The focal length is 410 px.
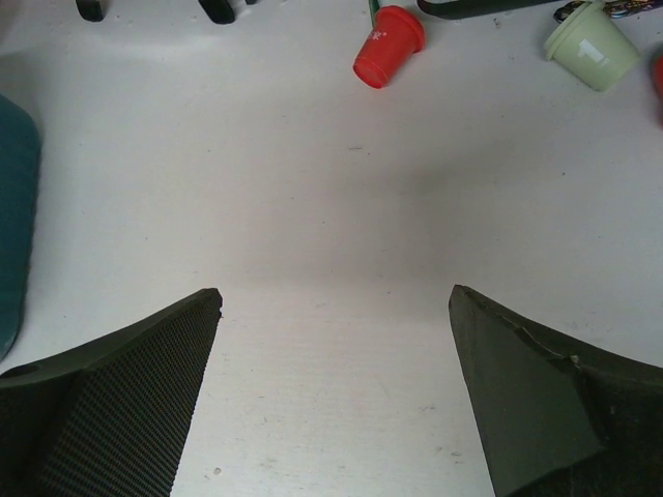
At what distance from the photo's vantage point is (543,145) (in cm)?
24.0

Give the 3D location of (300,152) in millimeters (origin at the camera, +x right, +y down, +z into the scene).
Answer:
(-23, -67, 277)

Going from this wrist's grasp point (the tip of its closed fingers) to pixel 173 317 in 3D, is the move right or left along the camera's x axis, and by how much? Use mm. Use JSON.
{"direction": "left", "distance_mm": 39}

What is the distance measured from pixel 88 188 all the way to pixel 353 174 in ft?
0.695

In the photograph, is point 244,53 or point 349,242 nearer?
point 349,242

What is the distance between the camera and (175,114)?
313mm

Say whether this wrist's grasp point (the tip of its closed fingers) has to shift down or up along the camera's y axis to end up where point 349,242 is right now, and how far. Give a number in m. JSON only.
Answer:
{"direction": "up", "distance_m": 0.023}

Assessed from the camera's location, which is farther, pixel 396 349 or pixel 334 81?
pixel 334 81

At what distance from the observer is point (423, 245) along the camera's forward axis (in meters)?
0.242

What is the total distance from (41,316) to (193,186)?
0.487 ft

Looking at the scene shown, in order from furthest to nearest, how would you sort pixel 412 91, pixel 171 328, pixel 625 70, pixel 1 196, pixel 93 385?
pixel 1 196
pixel 412 91
pixel 625 70
pixel 171 328
pixel 93 385

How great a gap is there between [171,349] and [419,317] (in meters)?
0.154

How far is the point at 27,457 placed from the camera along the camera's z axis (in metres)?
0.062

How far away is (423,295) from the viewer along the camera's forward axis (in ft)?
0.772

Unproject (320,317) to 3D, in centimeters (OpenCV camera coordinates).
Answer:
(-0.8, 4.0, 24.7)

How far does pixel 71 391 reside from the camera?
7.0 cm

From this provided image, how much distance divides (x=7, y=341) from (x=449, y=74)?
358 millimetres

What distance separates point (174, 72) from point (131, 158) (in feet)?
0.255

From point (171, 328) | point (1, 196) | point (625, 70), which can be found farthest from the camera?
point (1, 196)

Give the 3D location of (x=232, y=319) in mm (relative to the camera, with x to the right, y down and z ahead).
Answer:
(-65, 44, 260)

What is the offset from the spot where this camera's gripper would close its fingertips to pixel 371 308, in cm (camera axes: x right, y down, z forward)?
(2.7, 1.6, 9.2)

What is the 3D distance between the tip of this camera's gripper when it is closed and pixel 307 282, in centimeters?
10.6

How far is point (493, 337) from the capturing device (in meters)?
0.109

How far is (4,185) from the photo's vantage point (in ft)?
0.963

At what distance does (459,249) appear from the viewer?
0.237m

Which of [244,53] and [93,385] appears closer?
[93,385]

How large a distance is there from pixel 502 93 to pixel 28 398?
273mm
